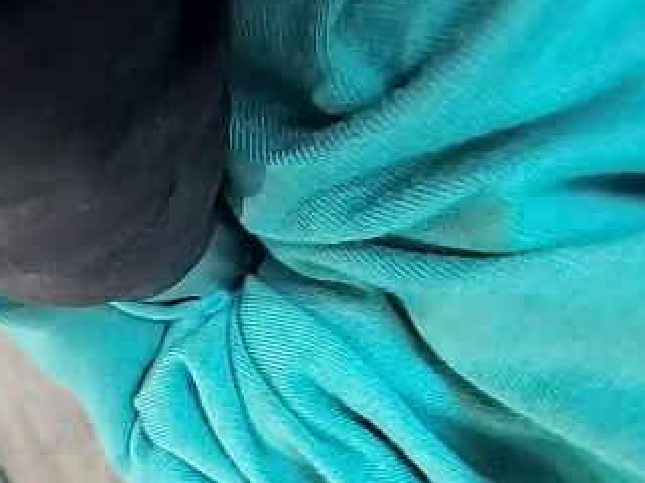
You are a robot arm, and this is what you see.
Q1. Let me know the depth of the point at (571, 266).
A1. 76 millimeters

Q2. Range to the point at (494, 47)?
A2. 66 millimeters

Q3. What's farther from the viewpoint: the point at (55, 159) or the point at (277, 345)?
A3. The point at (277, 345)

Q4. Depth reading at the point at (325, 9)?
A4. 68 millimeters

Q5. Find the depth of the point at (285, 57).
A5. 72 millimeters

Q6. Depth estimate for the point at (470, 135), please.
A6. 71 millimeters

